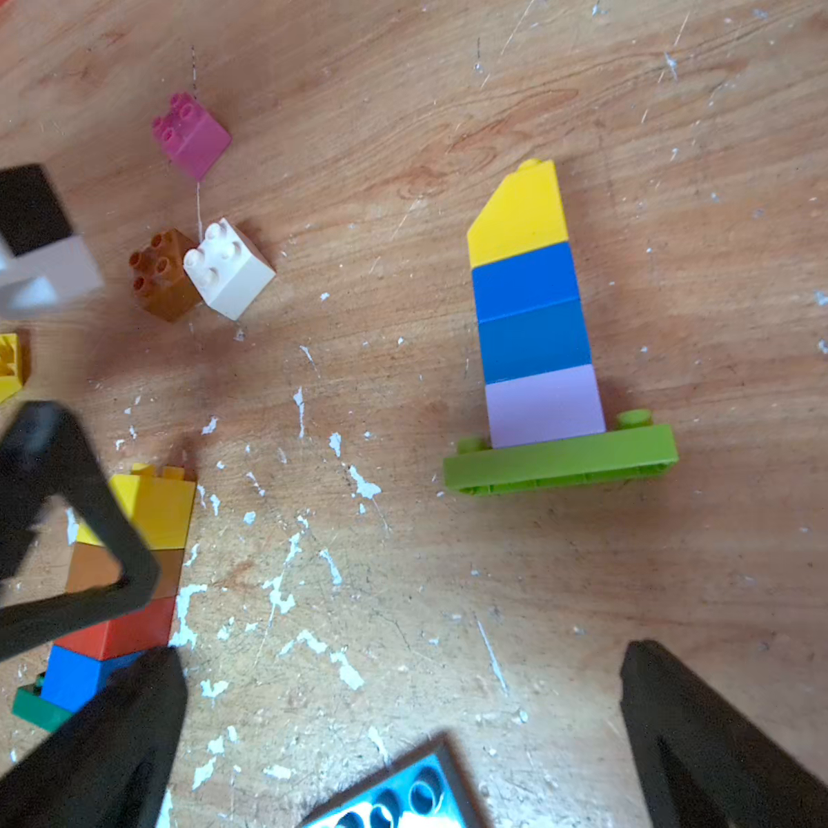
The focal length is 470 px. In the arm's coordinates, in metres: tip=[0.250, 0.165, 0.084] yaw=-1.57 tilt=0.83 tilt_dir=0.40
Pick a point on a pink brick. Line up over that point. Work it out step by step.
Pink brick: at (192, 136)
Going straight down, the gripper lands at: (488, 620)
Offset right in the picture: about -0.150 m
Offset up in the picture: about 0.226 m
Picture right, in the arm's axes = (cos(yaw), sin(yaw)) = (cos(-1.57), sin(-1.57)) = (0.001, -1.000)
Picture up, in the arm's axes = (-sin(yaw), cos(yaw)) = (1.000, 0.001)
Move = offset right * picture right + offset up * picture up = -0.150 * (0.001, -1.000) + 0.226 * (1.000, 0.001) = (0.226, 0.150) m
Target = tip + move = (0.250, 0.165) + (0.226, 0.150) = (0.476, 0.315) m
Distance to move = sqrt(0.226^2 + 0.150^2) = 0.271 m
Lined up before the move (within 0.02 m)? 0.271 >= 0.02, so no
